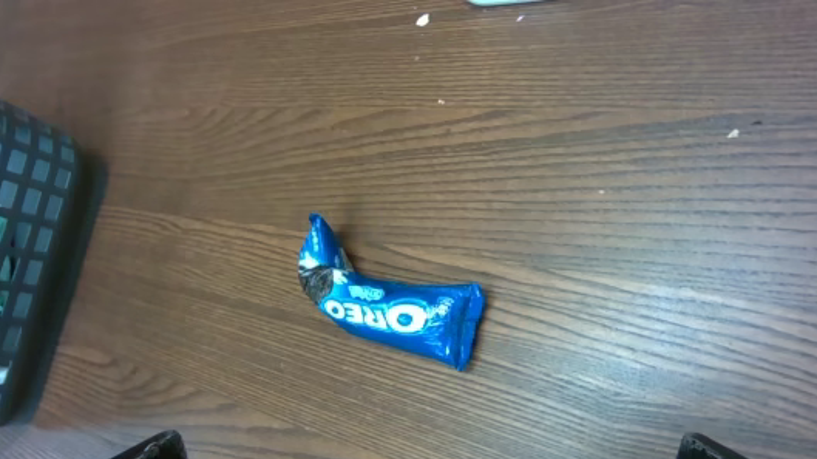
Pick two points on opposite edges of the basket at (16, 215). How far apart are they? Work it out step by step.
Real size ≈ 33.0 cm
Edges: (16, 108), (16, 416)
Size in the image = 416 - 108 = 308 px
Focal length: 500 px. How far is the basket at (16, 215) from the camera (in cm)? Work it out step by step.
Distance = focal length * real size / size in the image = 500 * 33.0 / 308 = 53.6 cm
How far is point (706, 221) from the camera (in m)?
0.318
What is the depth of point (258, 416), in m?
0.437
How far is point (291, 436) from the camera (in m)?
0.419
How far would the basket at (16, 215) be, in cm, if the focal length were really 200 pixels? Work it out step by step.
Distance = focal length * real size / size in the image = 200 * 33.0 / 308 = 21.4 cm
